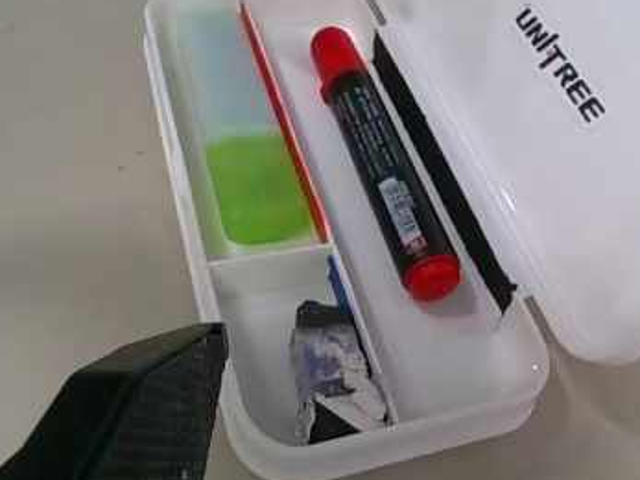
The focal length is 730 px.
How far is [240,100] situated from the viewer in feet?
0.807

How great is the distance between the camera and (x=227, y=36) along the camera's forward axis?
27.2 cm

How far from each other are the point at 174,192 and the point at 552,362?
126 mm

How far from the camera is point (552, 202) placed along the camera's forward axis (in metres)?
0.209

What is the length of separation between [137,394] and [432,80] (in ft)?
0.688

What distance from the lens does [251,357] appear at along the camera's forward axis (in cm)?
20.4

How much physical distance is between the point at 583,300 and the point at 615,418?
3.4 centimetres

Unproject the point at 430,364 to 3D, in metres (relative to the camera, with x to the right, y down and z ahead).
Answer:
(0.031, 0.035, 0.202)

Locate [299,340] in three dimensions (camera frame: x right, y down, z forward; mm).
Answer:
(-5, 26, 190)

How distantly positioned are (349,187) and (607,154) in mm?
89

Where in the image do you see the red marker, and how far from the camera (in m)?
[384,183], 0.224 m

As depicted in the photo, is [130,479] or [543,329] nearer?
[130,479]

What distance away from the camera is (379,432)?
0.168 m

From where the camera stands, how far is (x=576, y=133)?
7.86 inches

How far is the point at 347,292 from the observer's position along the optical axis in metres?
0.202

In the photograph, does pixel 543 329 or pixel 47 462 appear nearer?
pixel 47 462

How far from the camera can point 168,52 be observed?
0.276m
